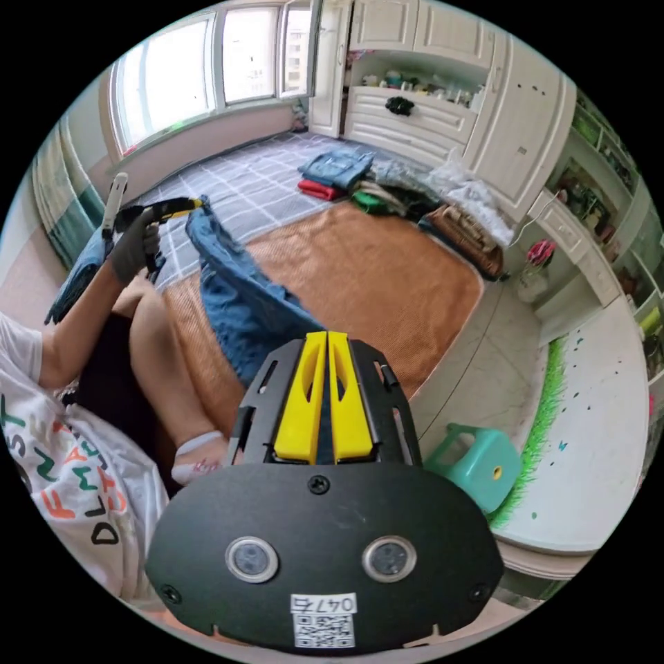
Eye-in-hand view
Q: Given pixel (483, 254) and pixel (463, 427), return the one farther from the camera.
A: Pixel (463, 427).
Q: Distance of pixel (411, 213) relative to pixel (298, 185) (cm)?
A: About 55.2 centimetres.
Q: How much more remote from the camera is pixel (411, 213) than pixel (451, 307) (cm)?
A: About 16.8 centimetres.
